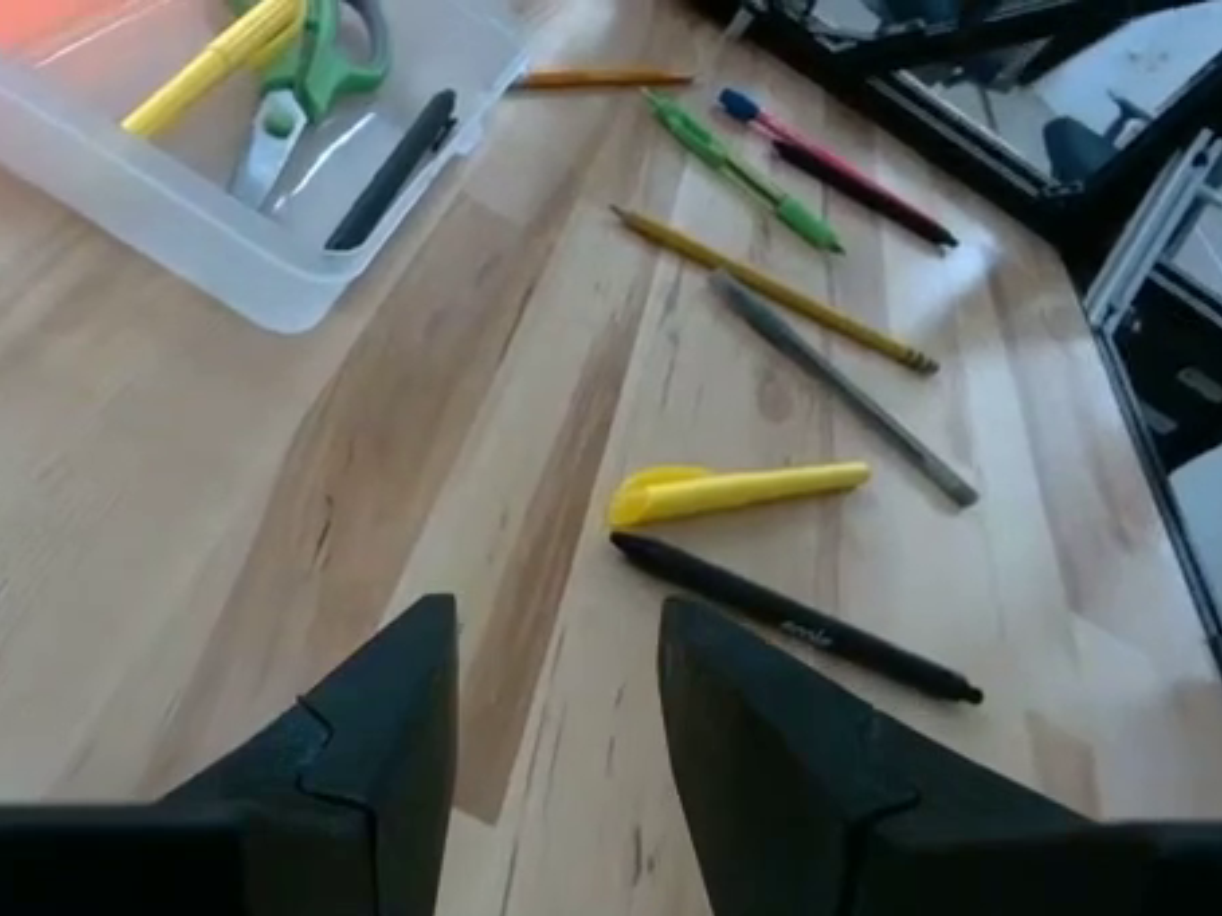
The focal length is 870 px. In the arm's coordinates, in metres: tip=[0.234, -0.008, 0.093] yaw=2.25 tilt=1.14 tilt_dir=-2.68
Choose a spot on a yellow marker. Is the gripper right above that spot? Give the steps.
Yellow marker: at (208, 65)
Where the gripper would land: (331, 885)
Error right in the picture: about -0.084 m
Error up in the picture: about 0.235 m
Picture right, in the arm's axes = (cos(yaw), sin(yaw)) = (cos(2.25), sin(2.25)) = (-0.628, 0.778)
Picture up, in the arm's axes = (-sin(yaw), cos(yaw)) = (-0.778, -0.628)
Move = error right * picture right + error up * picture up = -0.084 * (-0.628, 0.778) + 0.235 * (-0.778, -0.628) = (-0.130, -0.213) m
New position = tip + move = (0.234, -0.008) + (-0.130, -0.213) = (0.104, -0.221) m
Distance to move = sqrt((-0.130)^2 + (-0.213)^2) = 0.250 m
Lined up (within 0.02 m)? 0.250 >= 0.02, so no
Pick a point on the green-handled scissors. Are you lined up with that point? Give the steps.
Green-handled scissors: at (310, 65)
Where the gripper would land: (331, 885)
Error right in the picture: about -0.055 m
Error up in the picture: about 0.276 m
Picture right, in the arm's axes = (cos(yaw), sin(yaw)) = (cos(2.25), sin(2.25)) = (-0.628, 0.778)
Picture up, in the arm's axes = (-sin(yaw), cos(yaw)) = (-0.778, -0.628)
Move = error right * picture right + error up * picture up = -0.055 * (-0.628, 0.778) + 0.276 * (-0.778, -0.628) = (-0.180, -0.216) m
New position = tip + move = (0.234, -0.008) + (-0.180, -0.216) = (0.054, -0.224) m
Distance to move = sqrt((-0.180)^2 + (-0.216)^2) = 0.281 m
Lined up (within 0.02 m)? 0.281 >= 0.02, so no
